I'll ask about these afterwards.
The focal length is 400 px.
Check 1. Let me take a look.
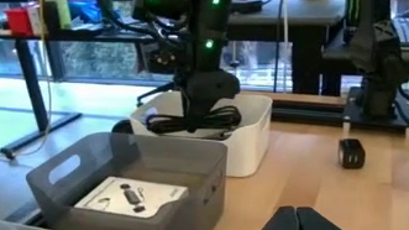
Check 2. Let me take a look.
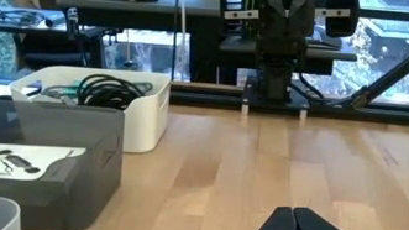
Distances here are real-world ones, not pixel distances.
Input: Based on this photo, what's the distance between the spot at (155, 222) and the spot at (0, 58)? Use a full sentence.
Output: distance from the spot at (155, 222) to the spot at (0, 58) is roughly 3.66 m
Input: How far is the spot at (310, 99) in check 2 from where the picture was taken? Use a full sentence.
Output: Measured from the camera, the spot at (310, 99) in check 2 is 0.75 m away.
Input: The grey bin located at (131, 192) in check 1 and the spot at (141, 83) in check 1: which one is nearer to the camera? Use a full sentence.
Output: Of the two, the grey bin located at (131, 192) in check 1 and the spot at (141, 83) in check 1, the one nearest the camera is the grey bin located at (131, 192) in check 1.
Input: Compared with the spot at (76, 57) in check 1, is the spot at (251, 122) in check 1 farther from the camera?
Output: No
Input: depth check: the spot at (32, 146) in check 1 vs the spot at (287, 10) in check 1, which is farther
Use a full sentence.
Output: Of the pair the spot at (32, 146) in check 1 and the spot at (287, 10) in check 1, the one farther out is the spot at (32, 146) in check 1.
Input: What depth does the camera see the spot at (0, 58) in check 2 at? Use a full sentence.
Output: The spot at (0, 58) in check 2 is at a depth of 3.62 m.
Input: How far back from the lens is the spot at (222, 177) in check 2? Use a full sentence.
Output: The depth of the spot at (222, 177) in check 2 is 0.50 m.
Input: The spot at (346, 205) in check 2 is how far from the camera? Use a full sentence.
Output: Seen from the camera, the spot at (346, 205) in check 2 lies at a depth of 0.43 m.
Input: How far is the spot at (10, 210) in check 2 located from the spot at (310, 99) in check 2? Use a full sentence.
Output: The spot at (310, 99) in check 2 lies at a distance from the spot at (10, 210) in check 2 of about 0.58 m.
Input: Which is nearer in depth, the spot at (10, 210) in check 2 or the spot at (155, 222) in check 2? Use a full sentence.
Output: Comparing the spot at (10, 210) in check 2 with the spot at (155, 222) in check 2, the nearer to the camera is the spot at (10, 210) in check 2.
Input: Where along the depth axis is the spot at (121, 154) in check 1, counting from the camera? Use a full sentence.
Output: The distance from the camera to the spot at (121, 154) in check 1 is 0.56 m.
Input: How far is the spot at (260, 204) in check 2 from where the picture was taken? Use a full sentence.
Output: The distance between the lens and the spot at (260, 204) in check 2 is 0.43 m.
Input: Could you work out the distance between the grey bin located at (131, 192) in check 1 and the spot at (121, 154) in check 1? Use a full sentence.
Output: The straight-line distance between the grey bin located at (131, 192) in check 1 and the spot at (121, 154) in check 1 is 0.07 m.
